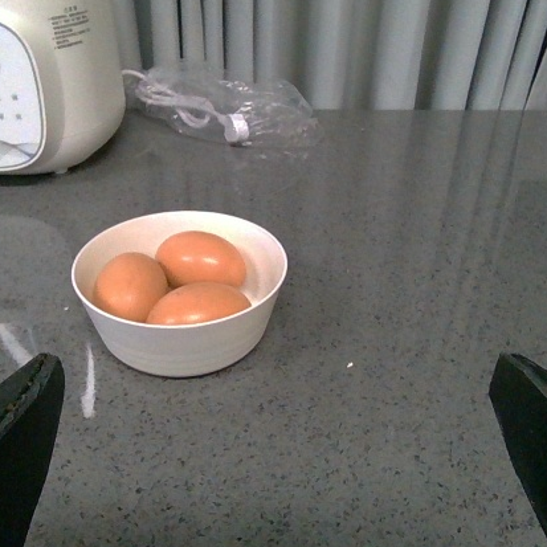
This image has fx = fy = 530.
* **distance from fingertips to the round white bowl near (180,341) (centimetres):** 15.4
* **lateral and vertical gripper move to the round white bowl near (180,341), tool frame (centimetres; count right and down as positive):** -2.9, 9.3
